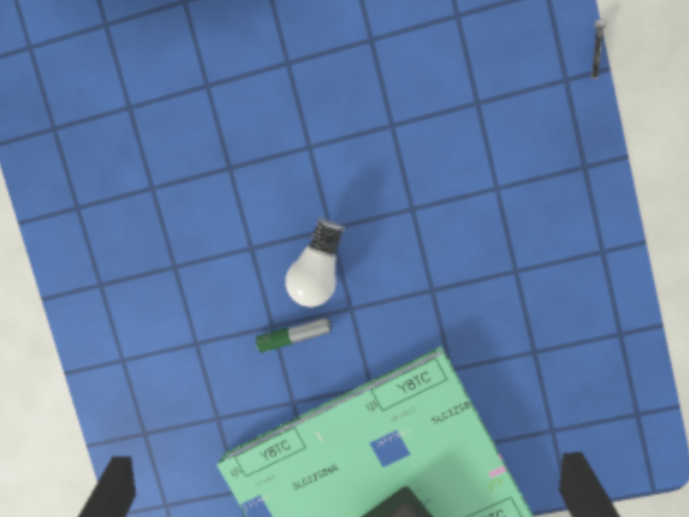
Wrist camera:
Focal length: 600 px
I want to know how far the bolt at 598,47 is from the camera. Give it in millimetres. Return JSON.
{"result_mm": 309}
How much distance separates the camera from the book at 451,476, in millimetres? Return JSON.
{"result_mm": 345}
What depth would a depth sensor at the camera report for the bulb at 317,265, in millimetres? Return JSON.
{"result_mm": 323}
Can you tell how far the battery at 294,334 is from the camera, in millimetres? Return JSON.
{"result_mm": 345}
The bolt at 598,47 to the spot at 318,346, how far, in millimetres? Return JSON.
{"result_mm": 226}
Calculate the distance from the battery at 294,334 to the spot at 423,377. Give it in millimetres. Return JSON.
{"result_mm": 77}
I want to know how far the bulb at 317,265 is from the book at 451,476. Give it in millimetres. Return JSON.
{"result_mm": 144}
Estimate the distance that separates the spot at 24,416 and the spot at 4,36. Give it in millimetres. Return JSON.
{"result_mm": 232}
